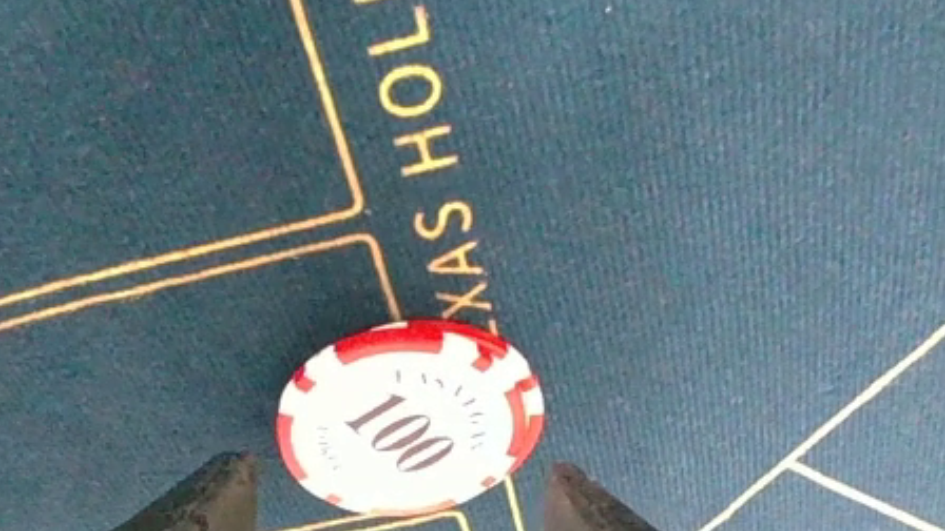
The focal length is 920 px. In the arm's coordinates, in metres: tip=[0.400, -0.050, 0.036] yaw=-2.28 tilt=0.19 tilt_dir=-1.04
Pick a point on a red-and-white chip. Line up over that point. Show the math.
Red-and-white chip: pixel (410, 409)
Spot straight below the gripper: (394, 474)
Offset right in the picture ≈ 0.003 m
Offset up in the picture ≈ 0.013 m
Picture right, in the arm's axes = (cos(yaw), sin(yaw)) = (cos(-2.28), sin(-2.28)) = (-0.651, -0.759)
Picture up, in the arm's axes = (-sin(yaw), cos(yaw)) = (0.759, -0.651)
Move = offset right * picture right + offset up * picture up = 0.003 * (-0.651, -0.759) + 0.013 * (0.759, -0.651) = (0.008, -0.011) m
New position = tip + move = (0.400, -0.050) + (0.008, -0.011) = (0.408, -0.061) m
Length of the move = sqrt(0.008^2 + (-0.011)^2) = 0.014 m
Lined up before moving (within 0.02 m)? 0.014 < 0.02, so yes
